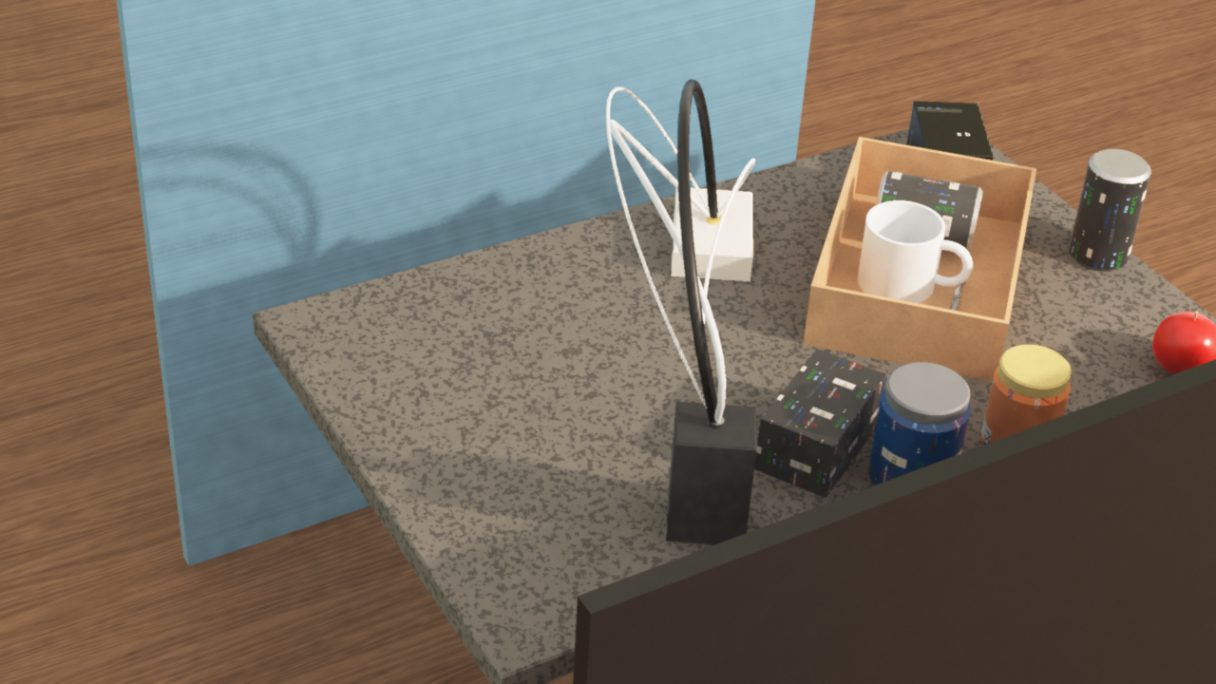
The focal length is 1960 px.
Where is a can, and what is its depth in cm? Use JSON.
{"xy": [1109, 209], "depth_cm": 210.2}
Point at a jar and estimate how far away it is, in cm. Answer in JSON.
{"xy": [919, 420], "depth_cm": 177.3}
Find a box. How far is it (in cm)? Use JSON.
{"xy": [820, 423], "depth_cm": 182.5}
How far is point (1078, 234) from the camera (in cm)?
214.5
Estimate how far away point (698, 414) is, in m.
1.741
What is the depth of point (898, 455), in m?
1.803
